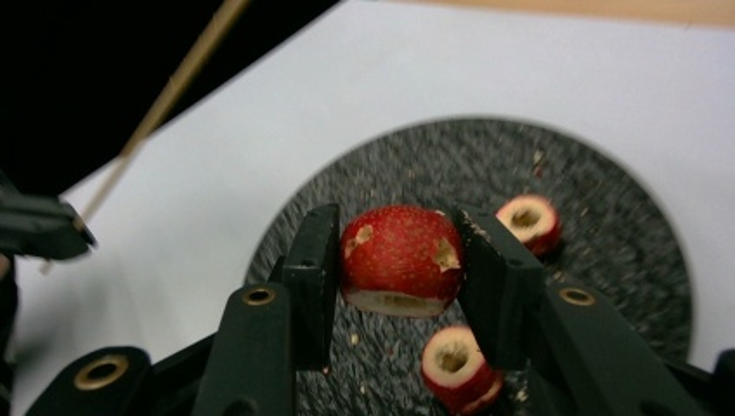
Please tell me the depth of point (487, 169) as seen from the camera. [mm]
Answer:
approximately 218 mm
quick q: point (689, 217) under 74 mm from the cam?
Answer:
no
Please report the distance between the lens and point (699, 117). [mm]
Answer:
approximately 206 mm
Depth of point (383, 196) minus depth of point (621, 245) in mm?
Answer:
approximately 78 mm
What's the z-distance of point (382, 85) from the camera in mm?
Answer:
approximately 351 mm
